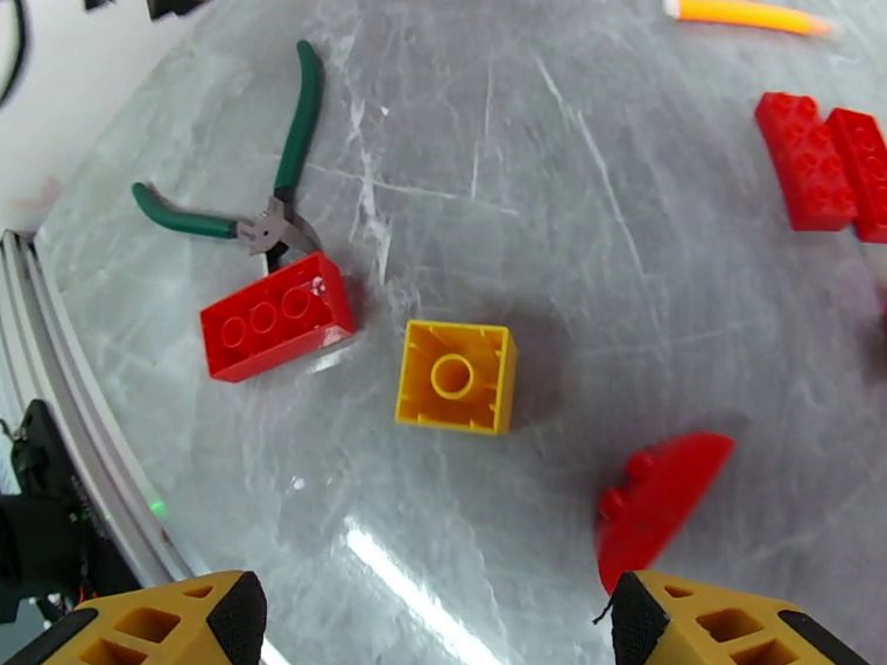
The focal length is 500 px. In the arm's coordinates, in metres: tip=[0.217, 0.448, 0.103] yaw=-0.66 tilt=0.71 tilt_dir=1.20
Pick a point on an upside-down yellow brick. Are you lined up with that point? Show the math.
Upside-down yellow brick: at (457, 377)
Going straight down, the gripper lands at: (496, 533)
Offset right in the picture ≈ -0.007 m
Offset up in the picture ≈ 0.054 m
Picture right, in the arm's axes = (cos(yaw), sin(yaw)) = (cos(-0.66), sin(-0.66)) = (0.790, -0.613)
Picture up, in the arm's axes = (-sin(yaw), cos(yaw)) = (0.613, 0.790)
Move = offset right · picture right + offset up · picture up = -0.007 · (0.790, -0.613) + 0.054 · (0.613, 0.790) = (0.028, 0.047) m
New position = tip + move = (0.217, 0.448) + (0.028, 0.047) = (0.245, 0.495) m
Distance to move = √(0.028² + 0.047²) = 0.055 m
Lined up (within 0.02 m)? 0.055 ≥ 0.02, so no
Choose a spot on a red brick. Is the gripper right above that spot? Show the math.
Red brick: at (277, 317)
Going straight down, the gripper lands at: (496, 533)
Offset right in the picture ≈ -0.081 m
Offset up in the picture ≈ 0.084 m
Picture right, in the arm's axes = (cos(yaw), sin(yaw)) = (cos(-0.66), sin(-0.66)) = (0.790, -0.613)
Picture up, in the arm's axes = (-sin(yaw), cos(yaw)) = (0.613, 0.790)
Move = offset right · picture right + offset up · picture up = -0.081 · (0.790, -0.613) + 0.084 · (0.613, 0.790) = (-0.012, 0.116) m
New position = tip + move = (0.217, 0.448) + (-0.012, 0.116) = (0.205, 0.564) m
Distance to move = √((-0.012)² + 0.116²) = 0.117 m
Lined up (within 0.02 m)? 0.117 ≥ 0.02, so no
